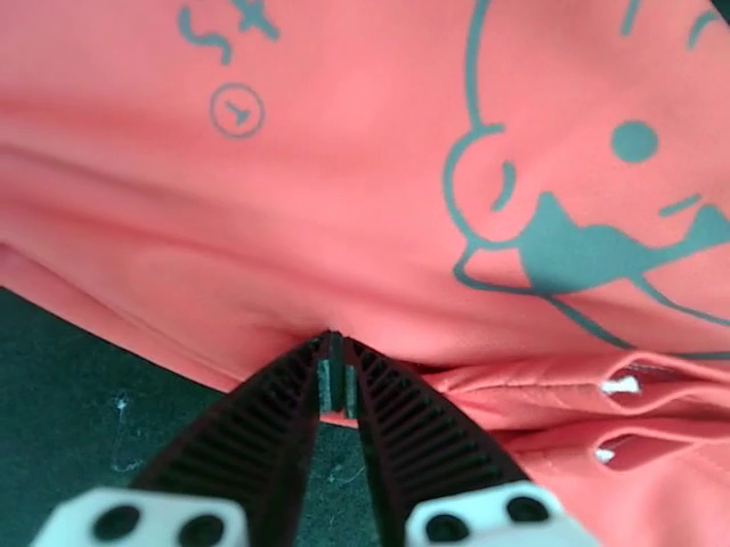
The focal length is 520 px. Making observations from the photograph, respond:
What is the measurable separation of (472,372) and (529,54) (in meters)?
0.078

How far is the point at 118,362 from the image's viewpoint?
0.540 ft

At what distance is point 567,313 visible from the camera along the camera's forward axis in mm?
135

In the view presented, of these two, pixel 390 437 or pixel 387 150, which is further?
pixel 387 150

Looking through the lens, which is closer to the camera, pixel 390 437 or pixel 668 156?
pixel 390 437

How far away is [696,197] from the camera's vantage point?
0.401 ft

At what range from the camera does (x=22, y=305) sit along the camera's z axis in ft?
0.513

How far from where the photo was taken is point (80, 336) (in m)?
0.160

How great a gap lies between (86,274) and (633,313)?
0.141 m

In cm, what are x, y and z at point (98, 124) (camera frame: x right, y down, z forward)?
(-6.1, -3.3, 12.1)

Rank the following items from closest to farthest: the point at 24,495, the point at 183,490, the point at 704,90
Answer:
the point at 183,490
the point at 704,90
the point at 24,495

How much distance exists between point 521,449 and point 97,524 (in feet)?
0.354

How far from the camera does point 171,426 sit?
17.6cm

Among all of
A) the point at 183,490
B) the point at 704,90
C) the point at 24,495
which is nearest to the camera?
the point at 183,490

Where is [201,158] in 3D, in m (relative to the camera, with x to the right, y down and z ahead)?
(-0.037, -0.025, 0.122)

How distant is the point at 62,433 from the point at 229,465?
0.126 m

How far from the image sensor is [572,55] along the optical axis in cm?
11.4

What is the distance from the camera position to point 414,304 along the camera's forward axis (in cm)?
13.5

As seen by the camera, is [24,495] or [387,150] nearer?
[387,150]

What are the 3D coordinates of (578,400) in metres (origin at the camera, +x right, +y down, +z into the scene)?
(0.055, 0.034, 0.131)

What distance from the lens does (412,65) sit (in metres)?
0.117

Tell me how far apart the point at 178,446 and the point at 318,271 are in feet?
0.186

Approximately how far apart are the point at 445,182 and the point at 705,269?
67 mm
